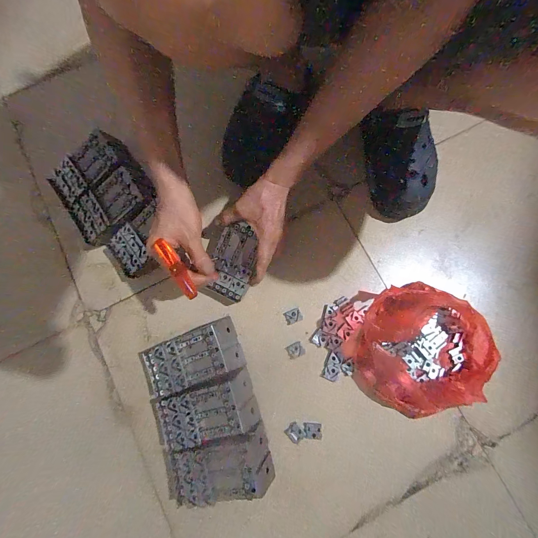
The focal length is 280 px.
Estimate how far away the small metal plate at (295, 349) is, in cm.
47.7
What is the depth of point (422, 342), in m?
0.41
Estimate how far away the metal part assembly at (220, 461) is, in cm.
42.1
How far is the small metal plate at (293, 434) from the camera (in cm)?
45.0
